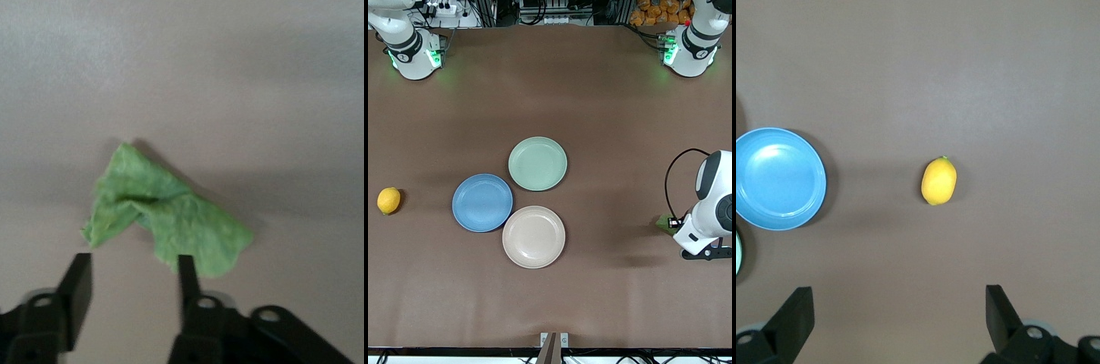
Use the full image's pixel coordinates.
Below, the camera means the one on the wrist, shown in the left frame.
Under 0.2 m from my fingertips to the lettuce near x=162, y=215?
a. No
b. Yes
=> b
